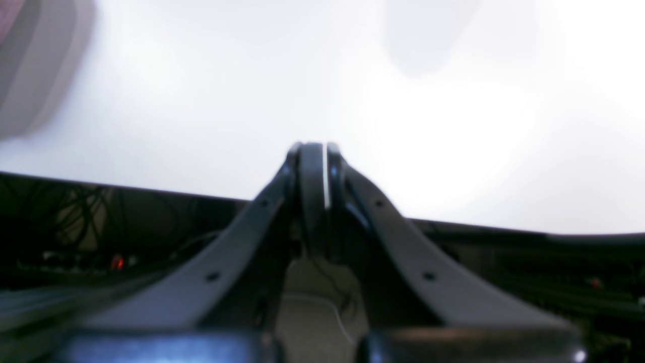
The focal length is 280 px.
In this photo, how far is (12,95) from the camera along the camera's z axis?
19.1cm

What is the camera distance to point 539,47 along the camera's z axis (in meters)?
0.30

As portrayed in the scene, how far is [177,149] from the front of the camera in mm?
207

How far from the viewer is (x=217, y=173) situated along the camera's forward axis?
20.9 centimetres

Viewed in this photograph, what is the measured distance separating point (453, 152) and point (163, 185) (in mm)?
243

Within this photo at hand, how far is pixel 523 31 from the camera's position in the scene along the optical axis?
0.976 ft

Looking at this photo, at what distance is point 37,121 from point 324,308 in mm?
876

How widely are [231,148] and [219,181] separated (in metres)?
0.03

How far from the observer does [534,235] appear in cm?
25.7

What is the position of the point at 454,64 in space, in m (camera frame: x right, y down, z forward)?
(0.128, -0.115, 0.270)

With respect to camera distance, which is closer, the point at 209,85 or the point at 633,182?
the point at 209,85

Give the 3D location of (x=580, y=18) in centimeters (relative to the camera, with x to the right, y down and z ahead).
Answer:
(30.5, -19.4, 32.1)

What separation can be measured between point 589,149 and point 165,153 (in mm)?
406

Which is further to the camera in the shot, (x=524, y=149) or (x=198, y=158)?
(x=524, y=149)

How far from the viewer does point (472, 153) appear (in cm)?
25.5

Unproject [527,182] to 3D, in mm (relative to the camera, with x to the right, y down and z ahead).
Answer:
(194, 1, 262)

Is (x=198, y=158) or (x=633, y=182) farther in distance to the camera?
(x=633, y=182)

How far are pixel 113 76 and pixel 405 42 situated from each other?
24.9cm

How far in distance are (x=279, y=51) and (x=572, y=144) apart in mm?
308

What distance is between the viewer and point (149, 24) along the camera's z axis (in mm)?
217

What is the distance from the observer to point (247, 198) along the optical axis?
0.690ft
